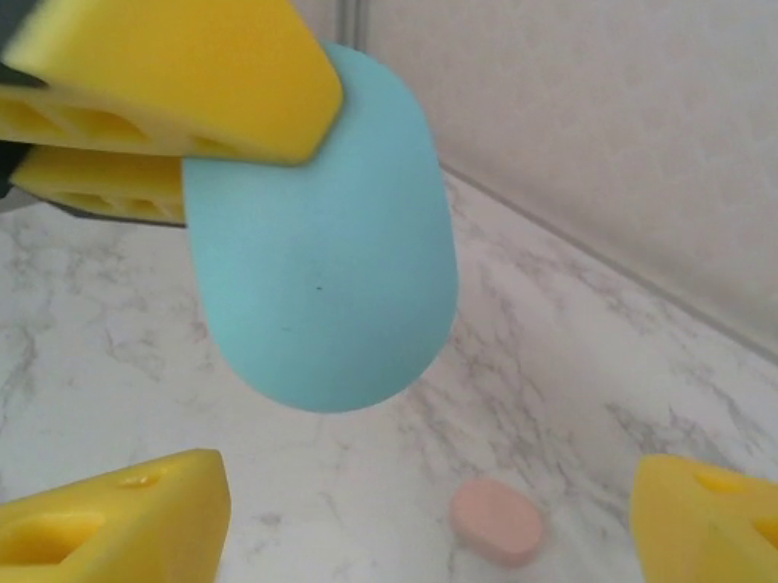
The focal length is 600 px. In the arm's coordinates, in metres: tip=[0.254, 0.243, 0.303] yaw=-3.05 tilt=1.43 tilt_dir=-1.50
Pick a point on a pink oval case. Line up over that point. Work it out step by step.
Pink oval case: at (498, 522)
Where the gripper would land: below the picture
Offset right in the picture ≈ 0.070 m
Offset up in the picture ≈ 0.150 m
Picture right, in the arm's axes = (cos(yaw), sin(yaw)) = (cos(-3.05), sin(-3.05)) = (-0.996, -0.091)
Picture up, in the arm's axes = (-sin(yaw), cos(yaw)) = (0.091, -0.996)
Move = offset right × picture right + offset up × picture up = 0.070 × (-0.996, -0.091) + 0.150 × (0.091, -0.996) = (-0.056, -0.156) m
Goal = tip + move = (0.254, 0.243) + (-0.056, -0.156) = (0.198, 0.087) m
Length of the move = √((-0.056)² + (-0.156)²) = 0.166 m
Lined up before the move (within 0.02 m)? 0.166 ≥ 0.02, so no
